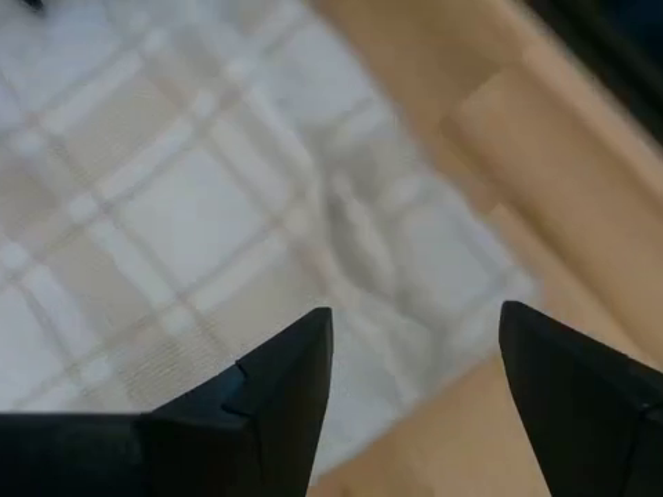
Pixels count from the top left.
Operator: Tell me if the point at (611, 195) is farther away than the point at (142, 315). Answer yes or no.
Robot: No
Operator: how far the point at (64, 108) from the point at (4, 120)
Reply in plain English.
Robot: Just about 0.025 meters.
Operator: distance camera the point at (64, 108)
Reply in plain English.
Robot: Somewhere near 0.189 meters.
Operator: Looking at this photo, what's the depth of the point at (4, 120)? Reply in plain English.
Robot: About 0.192 meters.
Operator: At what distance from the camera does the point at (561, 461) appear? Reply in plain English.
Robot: The depth is 0.074 meters.
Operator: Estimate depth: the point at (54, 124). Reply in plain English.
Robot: Roughly 0.189 meters.
